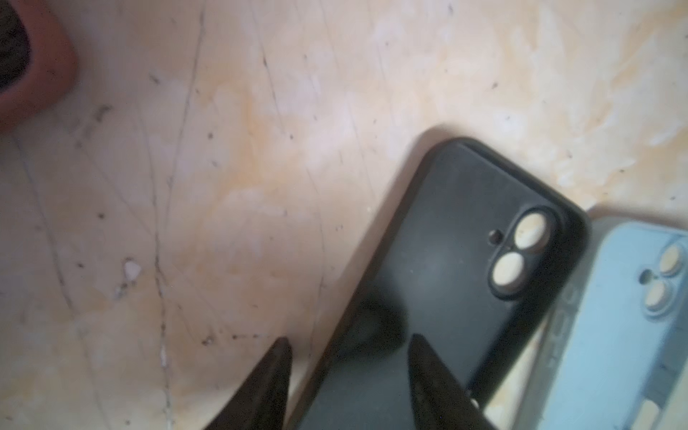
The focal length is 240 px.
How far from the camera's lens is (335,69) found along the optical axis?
8.1 centimetres

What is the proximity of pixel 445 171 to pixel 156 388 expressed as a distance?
133mm

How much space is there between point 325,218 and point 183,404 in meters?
0.09

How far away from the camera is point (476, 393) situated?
112mm

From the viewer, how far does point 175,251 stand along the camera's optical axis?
8.4cm

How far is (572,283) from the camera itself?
109 mm

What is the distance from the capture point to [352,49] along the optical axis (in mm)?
81

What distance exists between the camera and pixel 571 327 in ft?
0.36

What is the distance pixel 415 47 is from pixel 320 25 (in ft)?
0.11

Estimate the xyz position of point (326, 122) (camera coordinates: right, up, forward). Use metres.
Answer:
(-0.008, 0.029, 0.084)

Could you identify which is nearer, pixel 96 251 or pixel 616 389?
pixel 96 251

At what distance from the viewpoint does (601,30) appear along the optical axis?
0.09 m

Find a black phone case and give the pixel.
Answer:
(465,242)

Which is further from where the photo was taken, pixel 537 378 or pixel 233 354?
pixel 537 378

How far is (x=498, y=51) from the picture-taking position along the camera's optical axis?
3.47 inches

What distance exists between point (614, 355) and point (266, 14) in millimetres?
207

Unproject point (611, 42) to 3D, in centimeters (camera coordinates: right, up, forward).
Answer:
(10.2, 6.2, 9.4)

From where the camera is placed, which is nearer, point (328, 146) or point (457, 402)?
point (457, 402)
